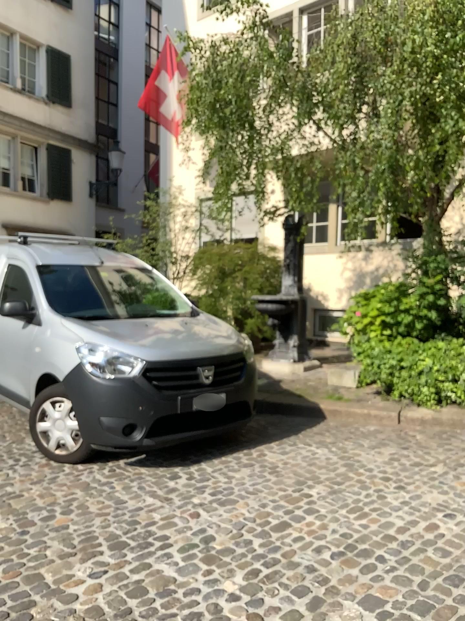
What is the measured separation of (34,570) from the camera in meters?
2.44

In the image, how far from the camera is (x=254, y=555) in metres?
2.52

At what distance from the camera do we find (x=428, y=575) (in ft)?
7.72

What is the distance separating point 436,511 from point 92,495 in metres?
2.05

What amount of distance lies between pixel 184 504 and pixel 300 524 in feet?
2.32

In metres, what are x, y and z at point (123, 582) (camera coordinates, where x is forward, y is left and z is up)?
(2.32, 0.49, -1.22)

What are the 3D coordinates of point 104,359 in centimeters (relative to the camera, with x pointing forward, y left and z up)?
(376, 94, -36)

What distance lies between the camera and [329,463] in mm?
3746

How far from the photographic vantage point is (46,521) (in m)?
2.88

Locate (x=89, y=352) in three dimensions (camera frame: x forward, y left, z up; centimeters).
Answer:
(373, 103, -31)

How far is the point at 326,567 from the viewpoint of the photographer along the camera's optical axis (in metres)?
2.41

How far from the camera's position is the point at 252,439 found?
172 inches

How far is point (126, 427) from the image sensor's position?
3.64 metres

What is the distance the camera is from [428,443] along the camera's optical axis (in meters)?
4.25

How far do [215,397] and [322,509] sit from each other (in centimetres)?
146
